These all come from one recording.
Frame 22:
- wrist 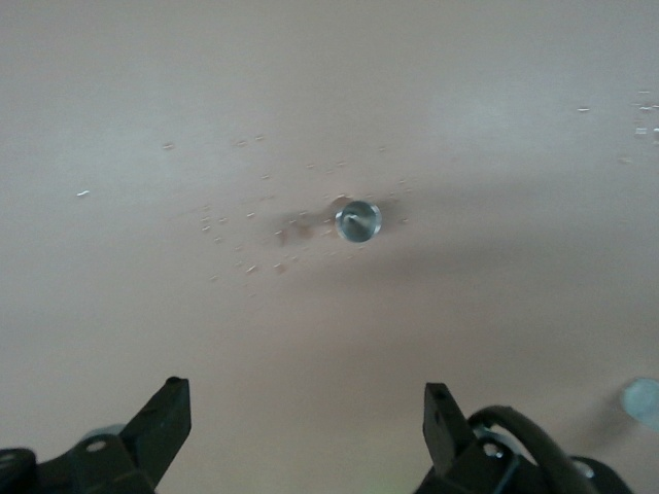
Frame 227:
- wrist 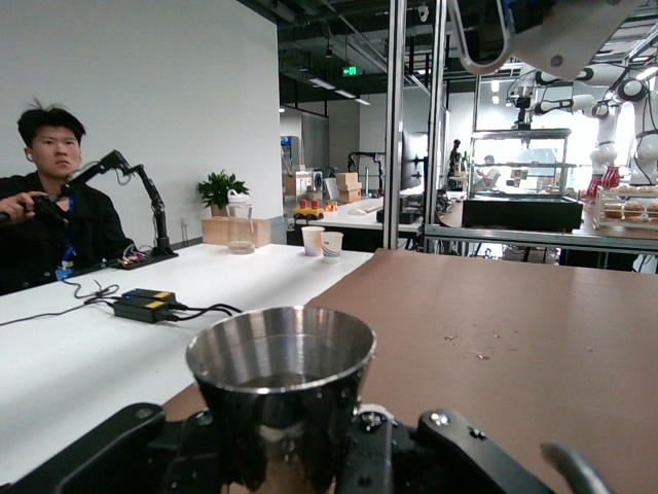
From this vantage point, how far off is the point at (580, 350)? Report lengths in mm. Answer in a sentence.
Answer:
The point at (580, 350) is at a depth of 629 millimetres.
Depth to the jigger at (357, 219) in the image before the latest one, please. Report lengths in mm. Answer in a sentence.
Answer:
The camera's distance to the jigger at (357, 219) in the image before the latest one comes out to 451 millimetres.
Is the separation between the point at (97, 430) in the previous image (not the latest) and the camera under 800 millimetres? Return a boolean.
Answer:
True
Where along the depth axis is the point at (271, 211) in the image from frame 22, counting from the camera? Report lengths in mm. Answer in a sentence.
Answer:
The point at (271, 211) in the image from frame 22 sits 546 millimetres from the camera.
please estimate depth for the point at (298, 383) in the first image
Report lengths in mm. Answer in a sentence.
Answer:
The distance from the camera to the point at (298, 383) in the first image is 599 millimetres.
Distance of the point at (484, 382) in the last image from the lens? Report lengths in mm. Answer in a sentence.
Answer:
Measured from the camera, the point at (484, 382) in the last image is 542 millimetres away.
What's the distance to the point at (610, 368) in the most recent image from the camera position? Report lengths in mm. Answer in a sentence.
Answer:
The point at (610, 368) in the most recent image has a depth from the camera of 571 millimetres.
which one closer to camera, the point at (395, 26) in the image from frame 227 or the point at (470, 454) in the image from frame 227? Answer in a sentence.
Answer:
Checking the point at (395, 26) in the image from frame 227 against the point at (470, 454) in the image from frame 227, the one with less depth is the point at (470, 454) in the image from frame 227.
